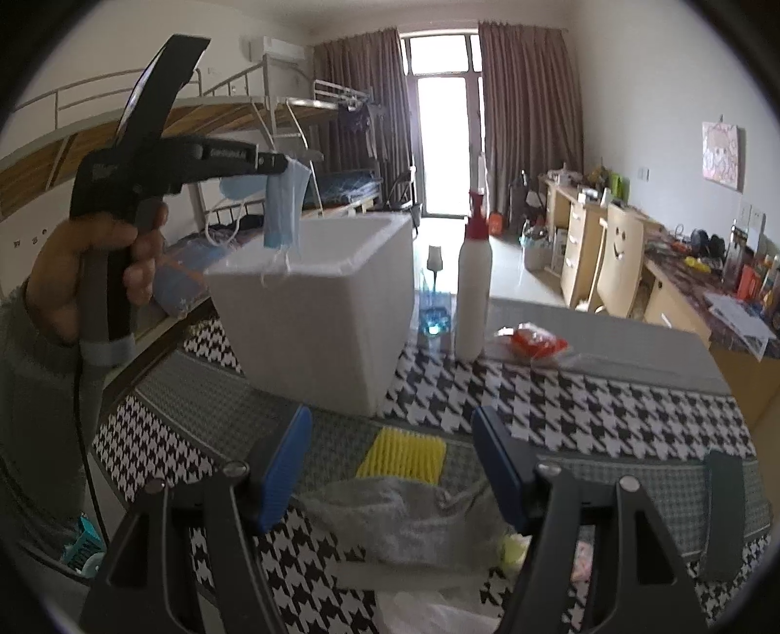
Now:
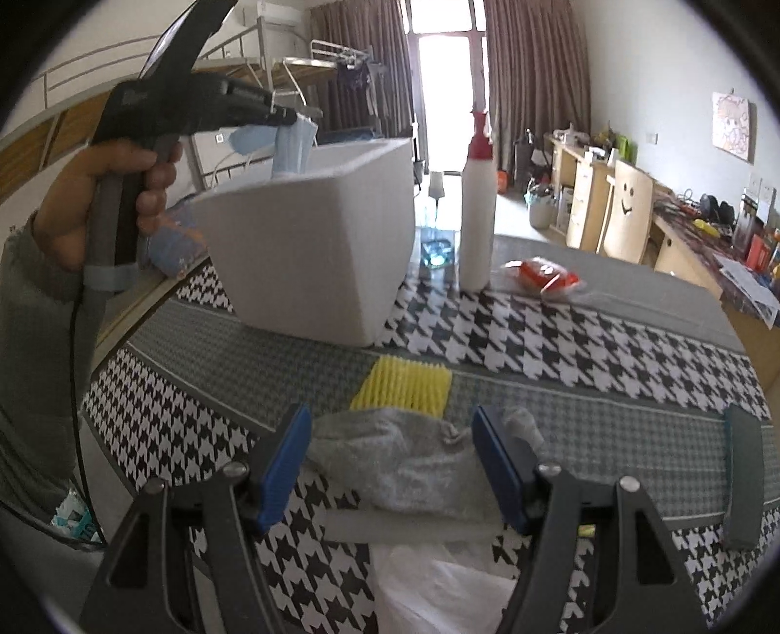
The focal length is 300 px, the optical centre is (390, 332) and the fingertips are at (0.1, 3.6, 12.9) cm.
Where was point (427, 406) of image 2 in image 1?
[424, 474]
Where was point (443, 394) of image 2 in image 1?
[438, 463]
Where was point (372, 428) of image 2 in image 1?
[377, 496]
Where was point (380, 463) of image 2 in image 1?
[384, 526]
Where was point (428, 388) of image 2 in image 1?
[425, 458]
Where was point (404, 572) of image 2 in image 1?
[405, 613]
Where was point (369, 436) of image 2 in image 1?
[375, 503]
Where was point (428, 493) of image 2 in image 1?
[425, 550]
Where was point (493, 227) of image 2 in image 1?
[488, 296]
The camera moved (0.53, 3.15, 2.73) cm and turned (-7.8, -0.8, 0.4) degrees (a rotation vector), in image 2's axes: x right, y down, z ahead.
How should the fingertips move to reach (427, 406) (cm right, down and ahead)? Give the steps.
In image 1: (424, 474)
Lens distortion: too large to triangulate
Depth by eye: about 21.0 cm
Right of the camera = (x - centre x) * depth / focal length = (427 - 390) * 21.0 / 300 = 2.6 cm
Down from the camera = (y - centre y) * depth / focal length = (406 - 332) * 21.0 / 300 = 5.2 cm
Offset = (right, down, depth) - fingertips = (2.6, 5.2, 21.0) - (0.1, 3.6, 12.9) = (2.5, 1.6, 8.1) cm
Is that point where the fingertips would close? no
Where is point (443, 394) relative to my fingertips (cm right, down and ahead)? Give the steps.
In image 1: (438, 463)
Lens distortion: too large to triangulate
Depth by eye: about 21.6 cm
Right of the camera: about 3.9 cm
Down from the camera: about 4.6 cm
Offset = (right, down, depth) - fingertips = (3.9, 4.6, 21.6) - (0.1, 3.6, 12.9) = (3.8, 1.0, 8.7) cm
Is that point where the fingertips would close? no
